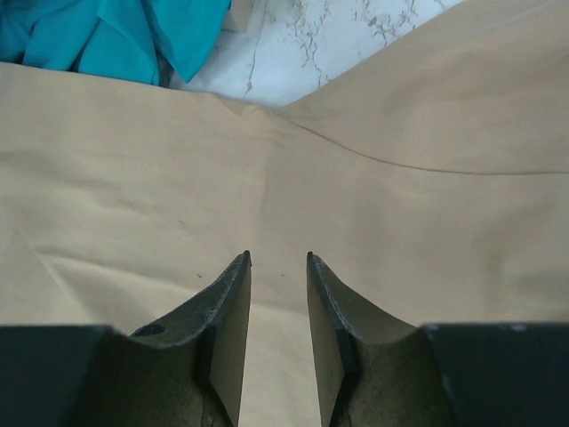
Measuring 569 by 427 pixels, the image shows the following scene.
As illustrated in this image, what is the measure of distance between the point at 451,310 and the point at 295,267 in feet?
0.343

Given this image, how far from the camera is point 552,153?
0.209 meters

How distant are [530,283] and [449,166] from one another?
0.084 meters

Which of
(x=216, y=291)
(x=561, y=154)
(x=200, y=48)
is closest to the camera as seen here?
(x=216, y=291)

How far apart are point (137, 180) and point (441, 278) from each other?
23.6 cm

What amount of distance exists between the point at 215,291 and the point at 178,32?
0.659 ft

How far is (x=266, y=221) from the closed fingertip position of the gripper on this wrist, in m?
0.104

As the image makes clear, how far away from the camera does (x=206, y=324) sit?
7.9cm

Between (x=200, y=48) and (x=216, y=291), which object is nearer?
(x=216, y=291)

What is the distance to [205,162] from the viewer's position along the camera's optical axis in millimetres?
264

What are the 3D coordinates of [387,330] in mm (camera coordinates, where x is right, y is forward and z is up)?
(22, 73, -24)

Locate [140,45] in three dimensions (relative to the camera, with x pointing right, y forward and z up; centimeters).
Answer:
(-9.7, 23.6, 11.5)

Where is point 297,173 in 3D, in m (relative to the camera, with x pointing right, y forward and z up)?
(0.010, 0.247, 0.029)

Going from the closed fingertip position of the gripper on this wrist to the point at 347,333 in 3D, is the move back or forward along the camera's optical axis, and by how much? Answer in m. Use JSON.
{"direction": "back", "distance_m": 0.079}

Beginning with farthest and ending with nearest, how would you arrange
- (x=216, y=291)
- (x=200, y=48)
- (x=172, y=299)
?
1. (x=172, y=299)
2. (x=200, y=48)
3. (x=216, y=291)

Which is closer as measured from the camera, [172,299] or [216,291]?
[216,291]

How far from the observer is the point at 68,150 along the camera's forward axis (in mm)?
296

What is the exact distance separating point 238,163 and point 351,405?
0.212 meters

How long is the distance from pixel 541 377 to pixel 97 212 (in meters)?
0.312

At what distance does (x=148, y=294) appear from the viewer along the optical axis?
0.896ft

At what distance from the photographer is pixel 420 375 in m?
0.038

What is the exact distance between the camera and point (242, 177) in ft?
0.843

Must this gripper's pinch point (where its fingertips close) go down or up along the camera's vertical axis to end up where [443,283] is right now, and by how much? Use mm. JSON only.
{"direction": "down", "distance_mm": 24}

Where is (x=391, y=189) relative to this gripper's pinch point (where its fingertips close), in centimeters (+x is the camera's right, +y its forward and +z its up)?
(7.4, 8.2, 3.8)

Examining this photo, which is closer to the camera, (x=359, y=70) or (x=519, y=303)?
(x=519, y=303)

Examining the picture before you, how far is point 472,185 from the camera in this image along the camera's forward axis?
217mm

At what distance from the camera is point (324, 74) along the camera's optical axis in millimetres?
246
